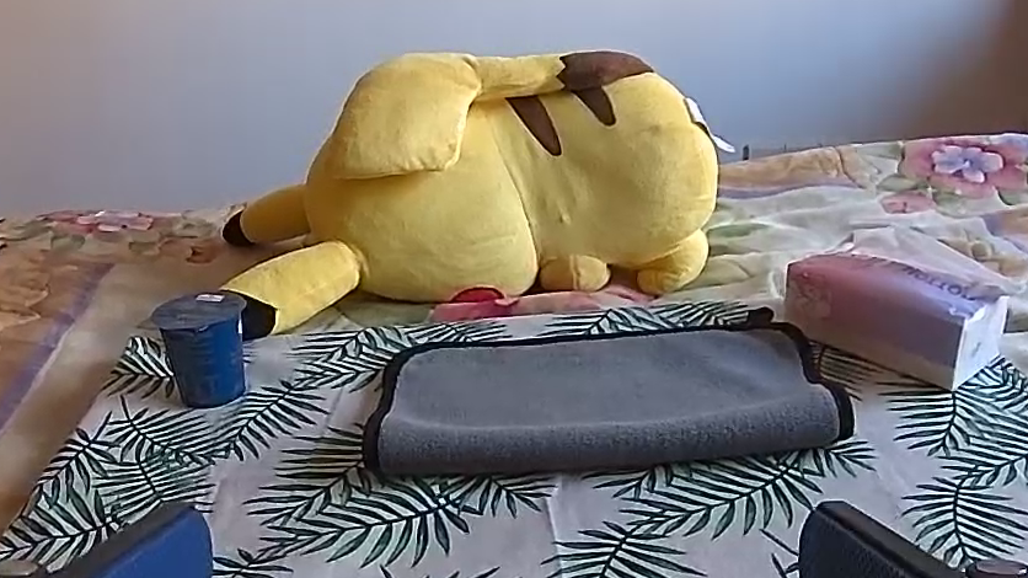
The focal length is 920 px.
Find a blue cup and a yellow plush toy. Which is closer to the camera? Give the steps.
Blue cup: pixel (203, 352), depth ≈ 58.7 cm
Yellow plush toy: pixel (504, 204), depth ≈ 79.0 cm
Depths: 58.7 < 79.0
Closer: blue cup
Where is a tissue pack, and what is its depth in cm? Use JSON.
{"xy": [898, 315], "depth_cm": 59.0}
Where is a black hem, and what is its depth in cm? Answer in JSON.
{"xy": [374, 427], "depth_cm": 52.4}
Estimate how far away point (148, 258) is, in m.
0.918
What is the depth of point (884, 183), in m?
1.046
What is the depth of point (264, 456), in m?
0.543
